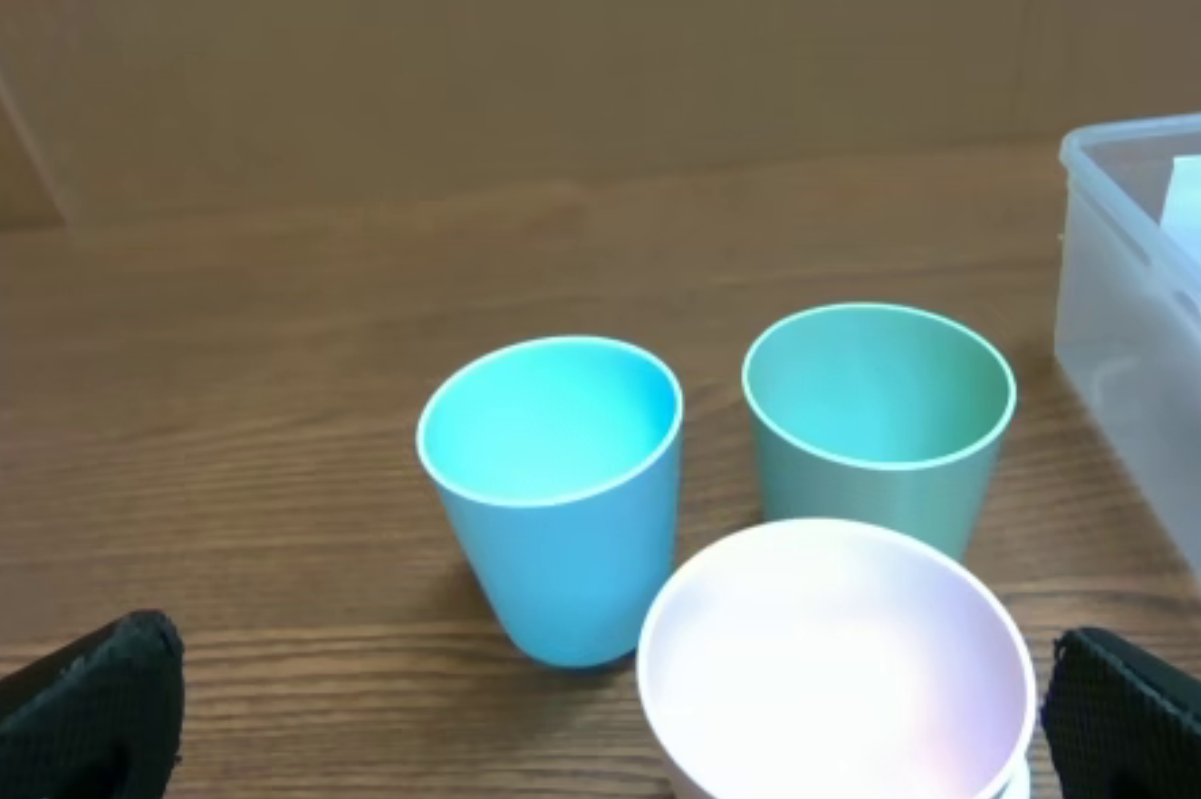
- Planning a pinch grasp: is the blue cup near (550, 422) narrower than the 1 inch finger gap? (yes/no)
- No.
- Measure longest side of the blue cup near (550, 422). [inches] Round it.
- ~4 inches.
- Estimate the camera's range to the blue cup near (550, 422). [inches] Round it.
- ~11 inches.
